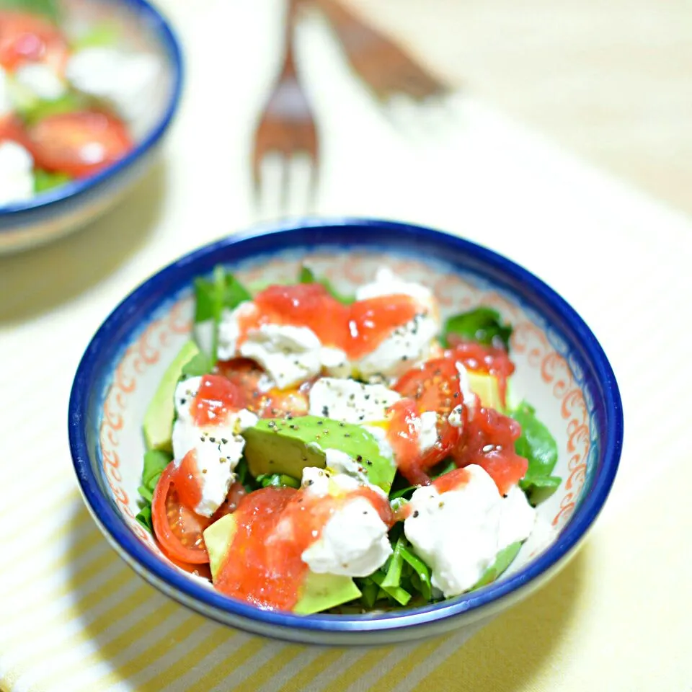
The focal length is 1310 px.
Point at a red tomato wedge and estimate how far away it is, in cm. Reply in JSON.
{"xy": [428, 397], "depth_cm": 33.9}
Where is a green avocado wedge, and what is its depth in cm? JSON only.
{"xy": [312, 447], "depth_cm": 32.1}
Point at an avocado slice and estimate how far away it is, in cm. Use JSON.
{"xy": [309, 589], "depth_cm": 30.6}
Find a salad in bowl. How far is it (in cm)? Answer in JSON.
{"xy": [346, 431], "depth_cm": 32.7}
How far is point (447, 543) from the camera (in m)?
0.30
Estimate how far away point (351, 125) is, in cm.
49.4
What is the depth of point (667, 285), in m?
0.43
